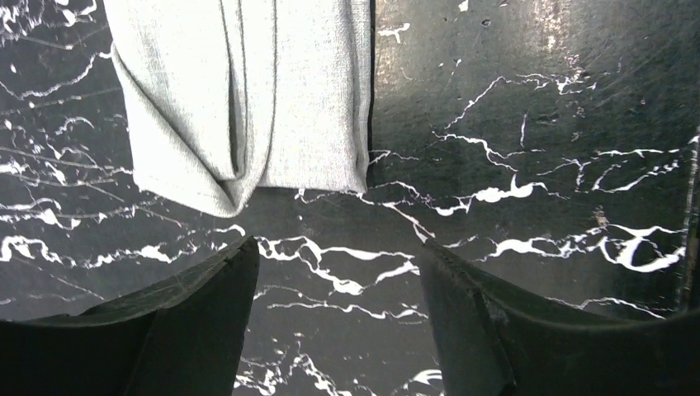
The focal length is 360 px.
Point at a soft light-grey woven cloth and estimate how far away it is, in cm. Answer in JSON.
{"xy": [243, 72], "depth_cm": 20.1}
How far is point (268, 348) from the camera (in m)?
0.288
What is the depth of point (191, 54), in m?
0.202
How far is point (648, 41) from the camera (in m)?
0.155
